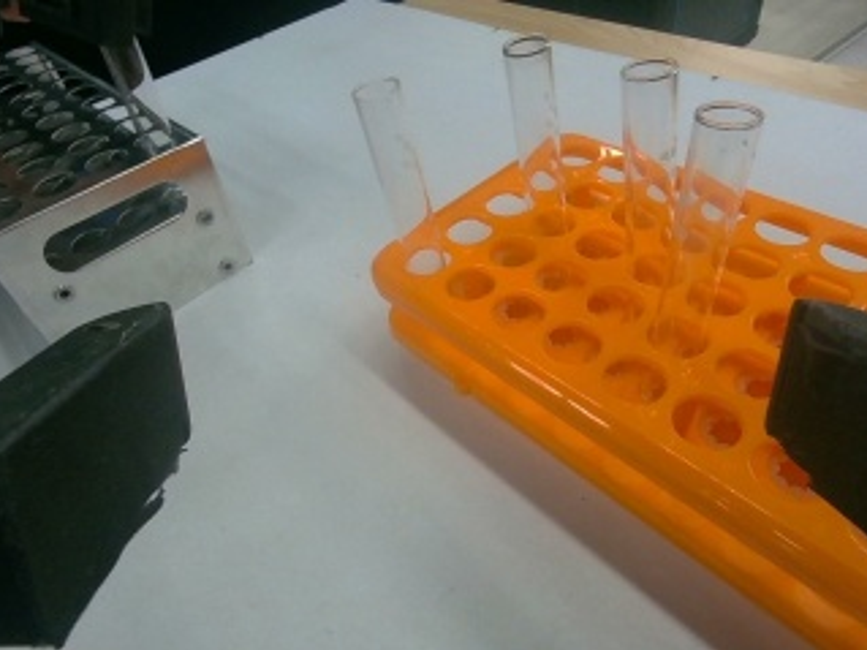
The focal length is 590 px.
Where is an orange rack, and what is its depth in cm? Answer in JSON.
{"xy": [525, 319], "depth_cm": 20.1}
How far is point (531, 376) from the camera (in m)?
0.179
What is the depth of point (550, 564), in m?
0.184
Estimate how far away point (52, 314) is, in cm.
25.4
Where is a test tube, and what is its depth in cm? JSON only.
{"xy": [729, 121], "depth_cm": 13.6}
